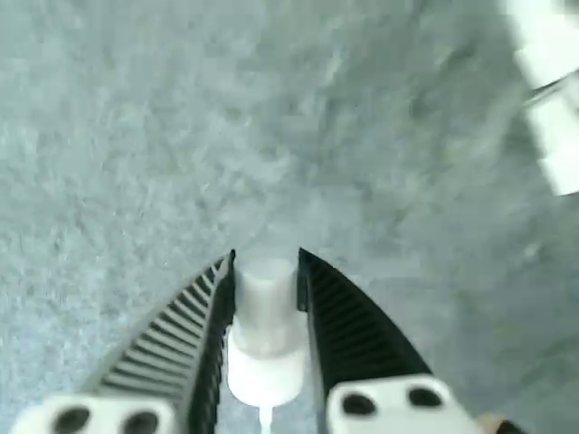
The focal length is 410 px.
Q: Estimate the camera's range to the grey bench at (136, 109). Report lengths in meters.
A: about 0.178m
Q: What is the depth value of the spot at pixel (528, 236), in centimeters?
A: about 17.8cm
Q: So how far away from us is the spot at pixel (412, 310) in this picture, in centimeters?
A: about 19.3cm
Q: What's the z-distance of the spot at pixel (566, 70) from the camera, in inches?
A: about 5.8in
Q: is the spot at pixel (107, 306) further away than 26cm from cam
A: nope
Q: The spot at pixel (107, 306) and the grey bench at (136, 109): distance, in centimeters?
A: about 10.0cm
